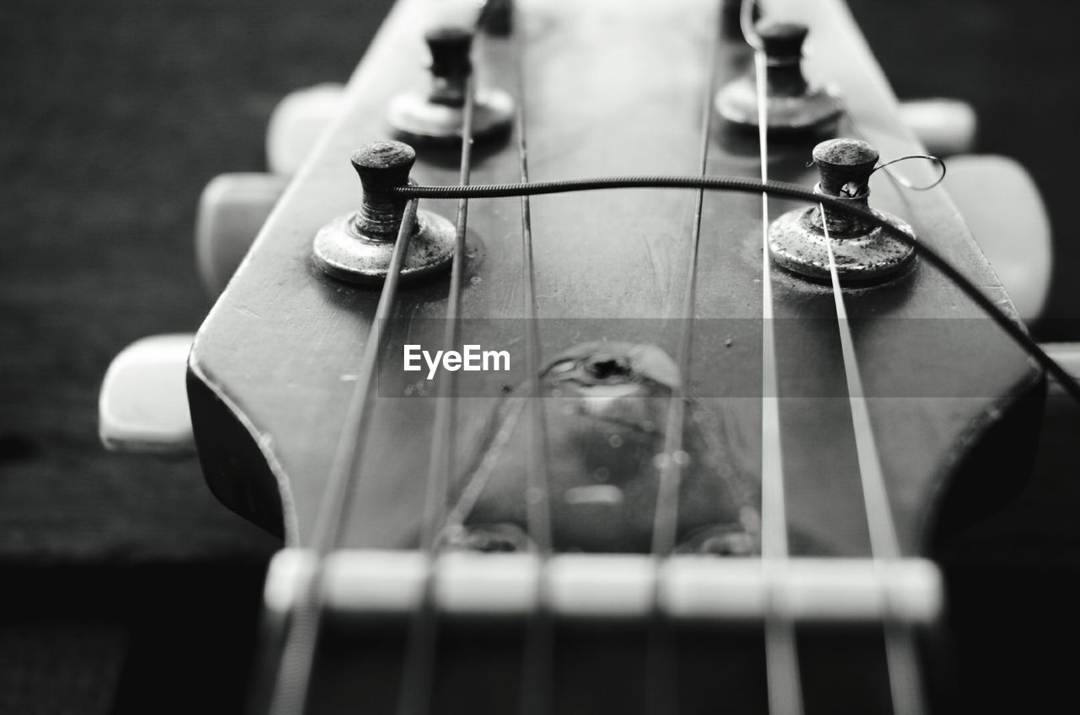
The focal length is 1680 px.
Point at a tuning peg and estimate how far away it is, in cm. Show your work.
Pixel: (841, 228)
Endpoints: (839, 139), (843, 281)
Span in pixels = sqrt((843 - 839)^2 + (281 - 139)^2) = 142 px
Physical span ≈ 1.2 cm
Depth = focal length * physical span / span in pixels = 1680 * 1.2 / 142 = 14.2 cm
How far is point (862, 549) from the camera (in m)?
0.118
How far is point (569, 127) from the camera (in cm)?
17.9
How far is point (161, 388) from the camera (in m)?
0.164
